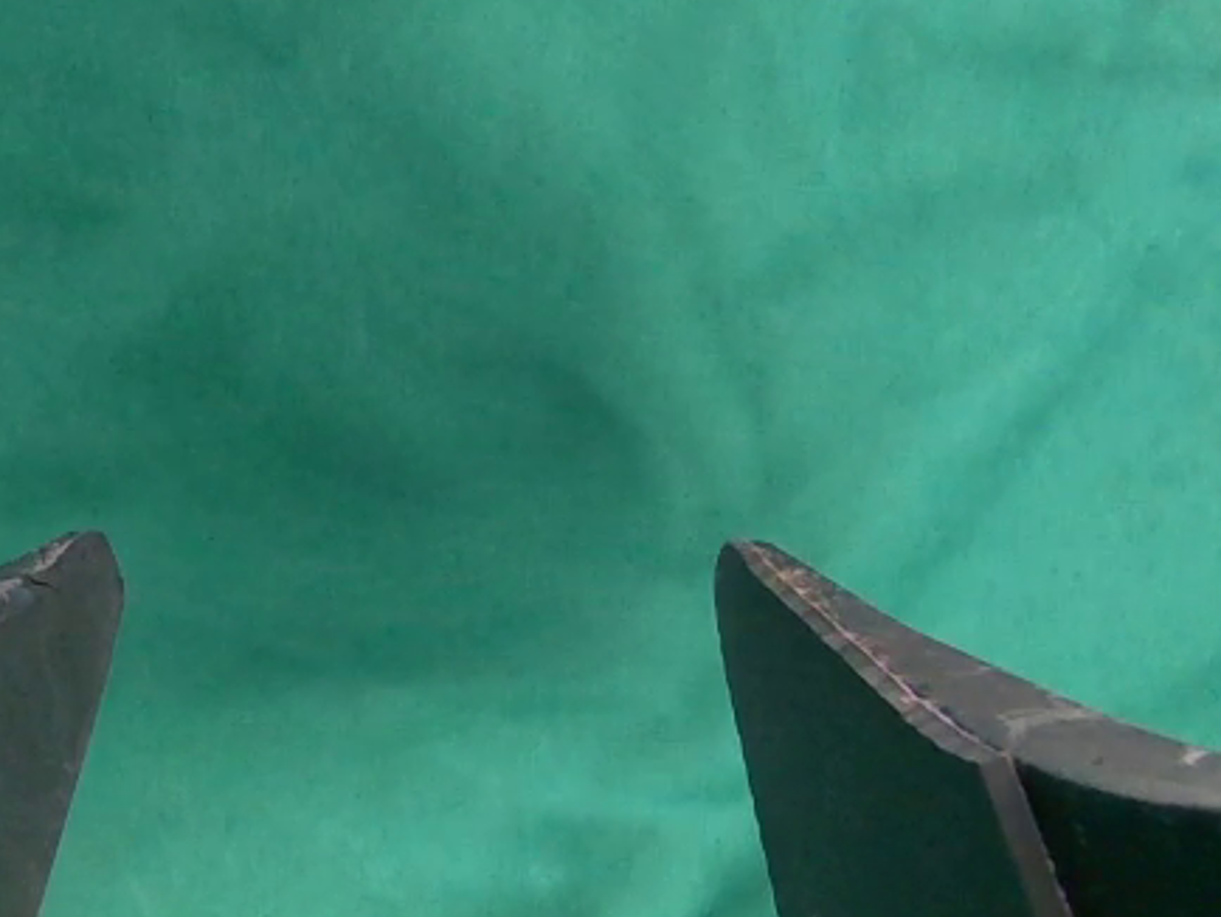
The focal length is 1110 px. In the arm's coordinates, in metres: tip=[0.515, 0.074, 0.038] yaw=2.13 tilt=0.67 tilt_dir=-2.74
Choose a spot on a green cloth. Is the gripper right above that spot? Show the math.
Green cloth: at (412, 192)
Spot straight below the gripper: (400, 518)
Error right in the picture ≈ 0.002 m
Error up in the picture ≈ 0.048 m
Picture right, in the arm's axes = (cos(yaw), sin(yaw)) = (cos(2.13), sin(2.13)) = (-0.531, 0.848)
Picture up, in the arm's axes = (-sin(yaw), cos(yaw)) = (-0.848, -0.531)
Move = error right × picture right + error up × picture up = 0.002 × (-0.531, 0.848) + 0.048 × (-0.848, -0.531) = (-0.042, -0.024) m
Target = tip + move = (0.515, 0.074) + (-0.042, -0.024) = (0.473, 0.050) m
Length of the move = √((-0.042)² + (-0.024)²) = 0.048 m
Lined up (within 0.02 m)? 0.048 ≥ 0.02, so no
